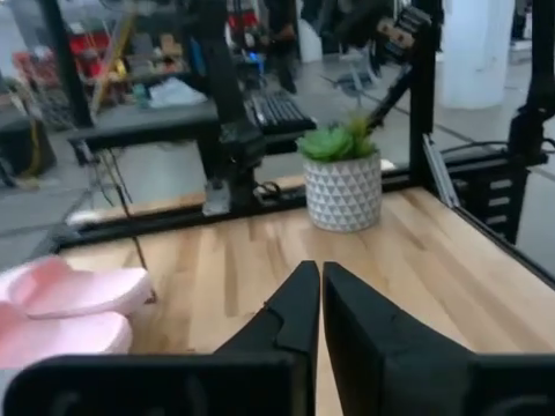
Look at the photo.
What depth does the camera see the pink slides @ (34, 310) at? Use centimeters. 40.6 cm.
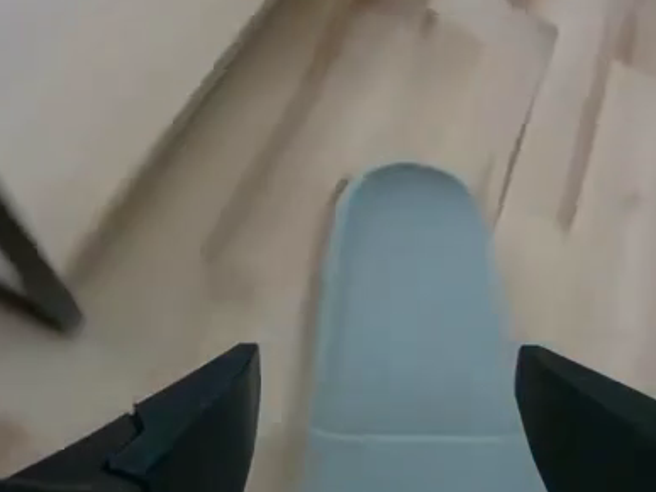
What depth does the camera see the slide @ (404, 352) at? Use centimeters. 24.0 cm.
